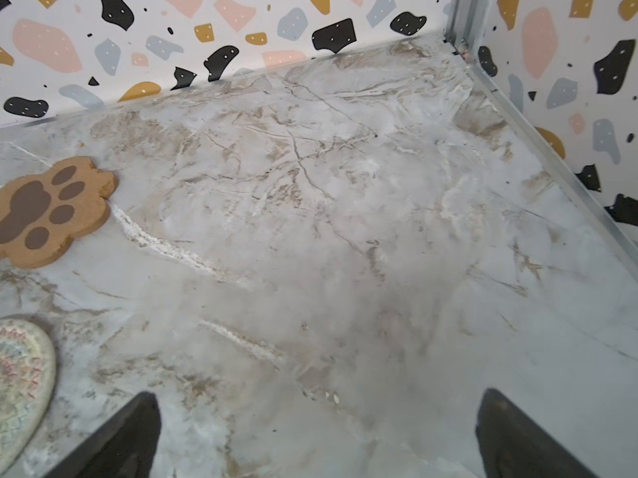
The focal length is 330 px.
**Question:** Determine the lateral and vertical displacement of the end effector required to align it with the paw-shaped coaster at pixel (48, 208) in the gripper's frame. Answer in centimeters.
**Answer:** The gripper should go 24.5 cm to the left and 3.8 cm down.

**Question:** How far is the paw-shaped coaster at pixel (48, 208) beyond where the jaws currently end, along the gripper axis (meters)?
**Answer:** Estimated 0.214 m.

